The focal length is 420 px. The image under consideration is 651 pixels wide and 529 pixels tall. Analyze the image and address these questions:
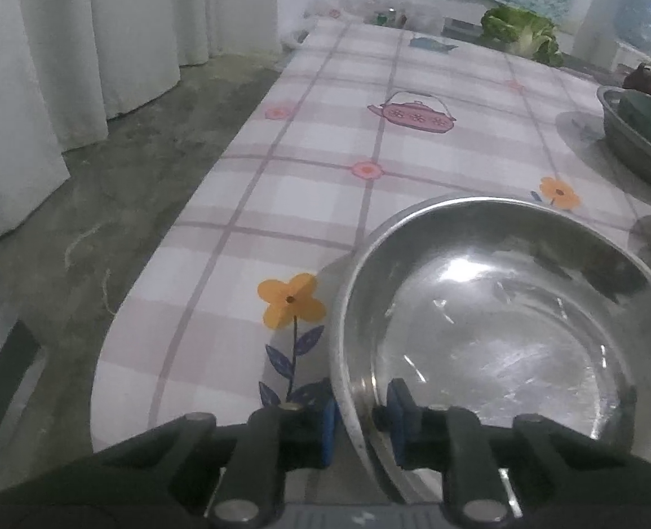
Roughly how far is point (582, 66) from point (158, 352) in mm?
954

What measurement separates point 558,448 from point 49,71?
1.324 meters

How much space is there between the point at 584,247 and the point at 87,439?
29.72 inches

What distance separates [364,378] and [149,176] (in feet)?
3.551

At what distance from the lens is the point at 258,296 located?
207 millimetres

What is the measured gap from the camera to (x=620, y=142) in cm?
32.0

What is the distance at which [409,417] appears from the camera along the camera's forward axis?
10.4cm

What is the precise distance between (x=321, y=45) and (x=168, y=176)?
0.749 meters

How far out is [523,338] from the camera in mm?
185

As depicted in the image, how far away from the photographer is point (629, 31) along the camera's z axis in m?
1.357

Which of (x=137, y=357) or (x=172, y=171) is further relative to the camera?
(x=172, y=171)

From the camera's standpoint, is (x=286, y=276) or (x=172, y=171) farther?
(x=172, y=171)

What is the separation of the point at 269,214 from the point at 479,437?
193mm

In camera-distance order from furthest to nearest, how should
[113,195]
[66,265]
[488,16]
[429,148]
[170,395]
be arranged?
[113,195]
[66,265]
[488,16]
[429,148]
[170,395]

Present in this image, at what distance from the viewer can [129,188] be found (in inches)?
40.99

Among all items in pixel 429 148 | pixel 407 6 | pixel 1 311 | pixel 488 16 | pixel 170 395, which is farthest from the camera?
pixel 407 6

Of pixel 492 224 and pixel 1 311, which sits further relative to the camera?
pixel 1 311

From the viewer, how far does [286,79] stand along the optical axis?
1.276 feet

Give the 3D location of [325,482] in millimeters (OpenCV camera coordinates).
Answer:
(-1, 82, 144)

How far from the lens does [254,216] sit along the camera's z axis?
24.8 cm

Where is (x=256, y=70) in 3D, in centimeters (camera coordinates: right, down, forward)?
(-28.8, -77.7, 154.8)

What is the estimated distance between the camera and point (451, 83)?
0.405 meters

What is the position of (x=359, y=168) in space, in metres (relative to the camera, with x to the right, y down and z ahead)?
(0.023, -0.066, 0.285)
